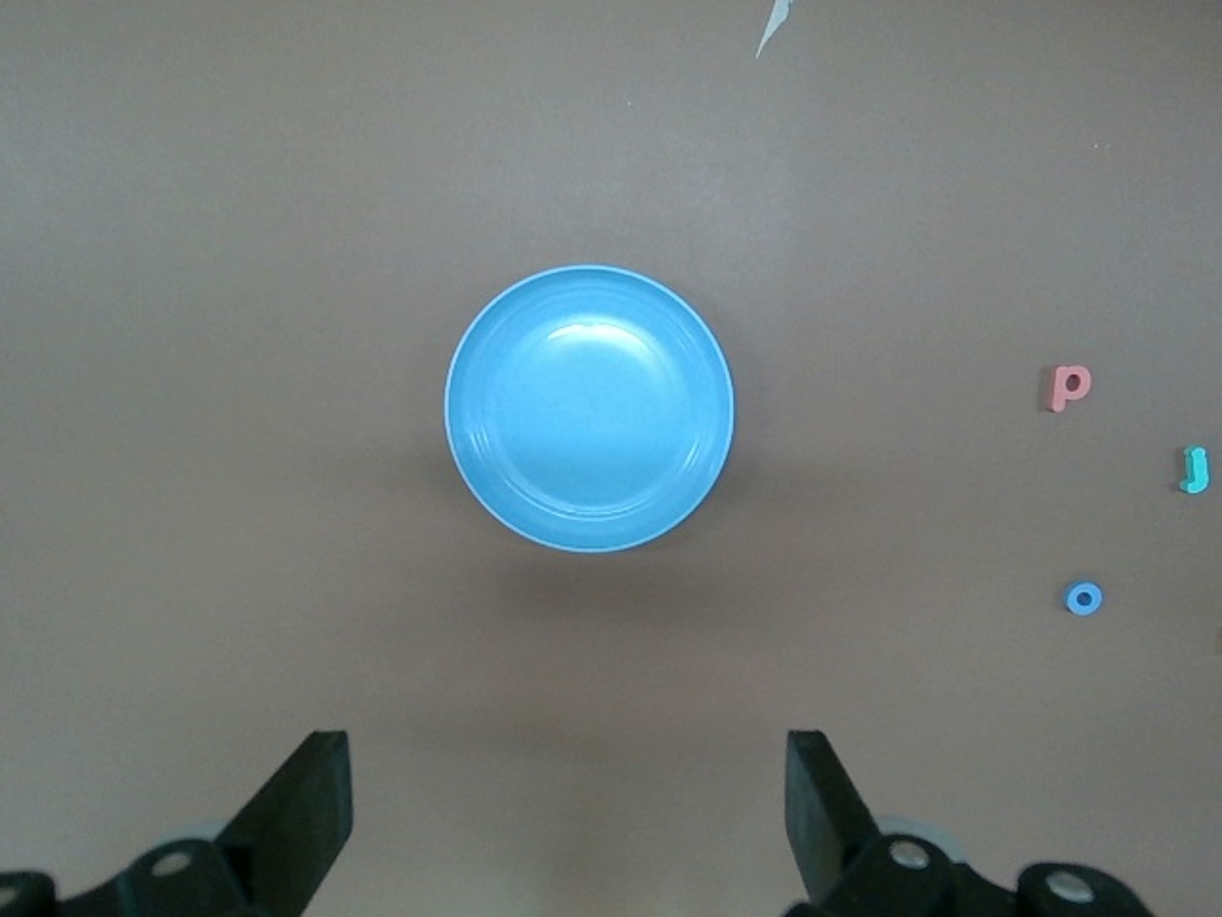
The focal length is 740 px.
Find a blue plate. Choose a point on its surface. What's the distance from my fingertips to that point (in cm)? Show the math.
Where the fingertips would meet: at (570, 746), depth ~ 16.4 cm
Blue plate: at (587, 386), depth ~ 52.1 cm
Ahead = object depth - fingertip depth = 52.1 - 16.4 = 35.7 cm
Right of the fingertips ~ -1.1 cm
Down from the fingertips ~ -11.8 cm
Total distance = sqrt(ahead**2 + right**2 + down**2) = sqrt(35.7**2 + (-1.1)**2 + (-11.8)**2) = 37.6 cm
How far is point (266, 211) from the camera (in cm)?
50.7
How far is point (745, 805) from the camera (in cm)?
58.7
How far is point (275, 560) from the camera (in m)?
0.557
